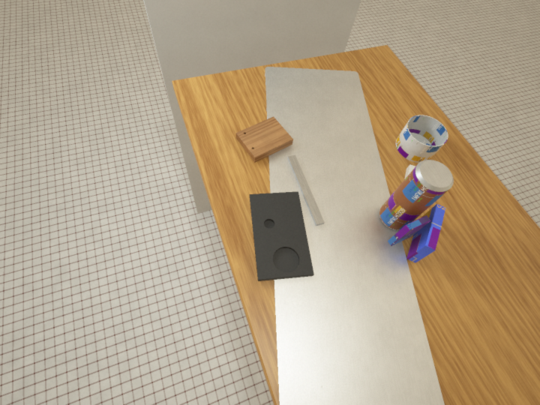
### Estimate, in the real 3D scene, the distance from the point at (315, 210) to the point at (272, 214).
Approximately 2.9 inches

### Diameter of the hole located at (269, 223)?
Approximately 0.7 inches

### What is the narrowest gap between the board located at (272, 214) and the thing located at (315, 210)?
Approximately 0.3 inches

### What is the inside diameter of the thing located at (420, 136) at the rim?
Approximately 3.0 inches

